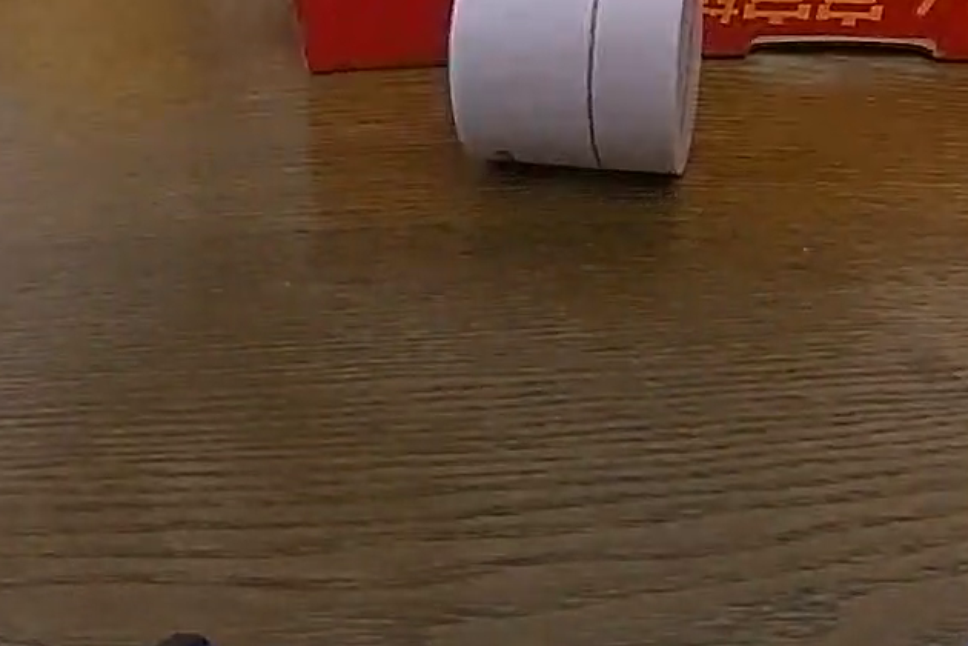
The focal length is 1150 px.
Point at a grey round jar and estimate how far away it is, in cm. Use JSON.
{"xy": [578, 53], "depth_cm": 24.8}
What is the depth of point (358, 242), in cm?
24.8
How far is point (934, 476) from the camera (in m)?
0.189
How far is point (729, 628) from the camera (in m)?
0.164
